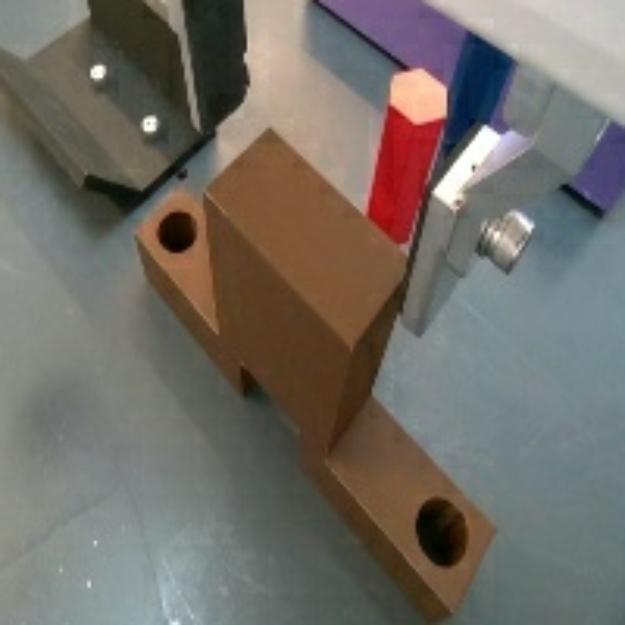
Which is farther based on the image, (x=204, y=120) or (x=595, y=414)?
(x=595, y=414)

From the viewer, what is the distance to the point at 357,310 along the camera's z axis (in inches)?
5.39

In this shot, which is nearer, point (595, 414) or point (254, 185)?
point (254, 185)

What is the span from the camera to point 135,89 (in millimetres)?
296

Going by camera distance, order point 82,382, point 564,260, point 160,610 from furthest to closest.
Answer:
1. point 564,260
2. point 82,382
3. point 160,610

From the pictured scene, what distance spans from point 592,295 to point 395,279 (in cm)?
18.0

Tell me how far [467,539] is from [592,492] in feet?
0.263

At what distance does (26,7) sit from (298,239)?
309 mm

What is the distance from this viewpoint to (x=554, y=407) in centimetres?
24.2

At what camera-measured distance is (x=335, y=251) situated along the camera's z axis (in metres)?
0.144

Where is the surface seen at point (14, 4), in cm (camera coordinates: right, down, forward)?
(-21.4, -16.6, 33.0)

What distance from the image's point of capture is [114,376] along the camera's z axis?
0.230m

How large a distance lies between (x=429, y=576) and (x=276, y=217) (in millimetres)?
111

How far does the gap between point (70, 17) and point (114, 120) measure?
0.097m

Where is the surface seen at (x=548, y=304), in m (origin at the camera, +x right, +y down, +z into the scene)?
(0.125, -0.003, 0.265)

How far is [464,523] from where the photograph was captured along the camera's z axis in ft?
0.619

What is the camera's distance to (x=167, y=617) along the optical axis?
193 mm

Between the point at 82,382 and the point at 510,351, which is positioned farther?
the point at 510,351

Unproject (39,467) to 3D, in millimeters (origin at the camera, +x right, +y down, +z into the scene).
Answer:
(-121, 52, 210)

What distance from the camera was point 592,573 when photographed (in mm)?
214

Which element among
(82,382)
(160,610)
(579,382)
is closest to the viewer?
(160,610)

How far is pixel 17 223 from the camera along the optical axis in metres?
0.258

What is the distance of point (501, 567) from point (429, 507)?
0.040 metres
